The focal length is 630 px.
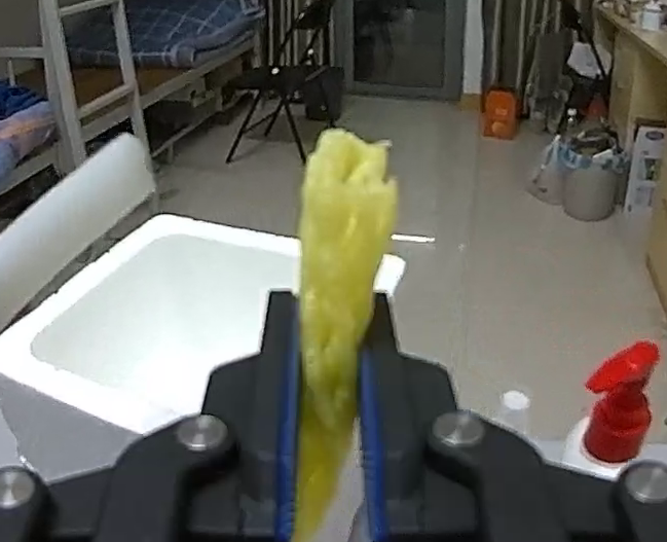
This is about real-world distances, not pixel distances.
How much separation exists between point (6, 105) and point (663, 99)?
93.00 inches

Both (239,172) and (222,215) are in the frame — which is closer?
(222,215)

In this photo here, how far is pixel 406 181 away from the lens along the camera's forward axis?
273.7 cm

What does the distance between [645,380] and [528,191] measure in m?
2.53

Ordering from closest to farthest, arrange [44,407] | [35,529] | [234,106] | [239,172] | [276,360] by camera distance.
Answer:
[35,529] → [276,360] → [44,407] → [239,172] → [234,106]

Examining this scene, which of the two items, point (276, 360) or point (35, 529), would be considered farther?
point (276, 360)

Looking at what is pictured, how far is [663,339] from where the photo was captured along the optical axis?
5.593ft

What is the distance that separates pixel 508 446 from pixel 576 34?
3170 mm

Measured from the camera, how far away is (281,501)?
7.4 centimetres

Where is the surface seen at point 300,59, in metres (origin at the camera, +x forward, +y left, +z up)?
(3.104, 0.169, 1.079)

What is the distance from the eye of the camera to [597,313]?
185.0cm

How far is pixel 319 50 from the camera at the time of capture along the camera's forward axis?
329.6 centimetres

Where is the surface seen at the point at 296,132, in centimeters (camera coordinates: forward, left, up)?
(302.8, 18.1, 67.5)

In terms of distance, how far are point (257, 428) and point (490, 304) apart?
1.92m

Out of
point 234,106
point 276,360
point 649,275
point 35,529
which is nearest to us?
point 35,529

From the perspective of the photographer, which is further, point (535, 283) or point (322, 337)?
point (535, 283)

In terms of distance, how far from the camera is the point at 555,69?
2985mm

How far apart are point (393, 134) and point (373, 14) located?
3.008ft

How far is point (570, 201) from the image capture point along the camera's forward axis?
2.37 meters

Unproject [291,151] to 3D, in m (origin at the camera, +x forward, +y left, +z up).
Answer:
(3.042, 0.206, 0.580)

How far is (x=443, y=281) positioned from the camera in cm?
205.4

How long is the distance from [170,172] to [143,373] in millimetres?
2537

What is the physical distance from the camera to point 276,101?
11.437 ft
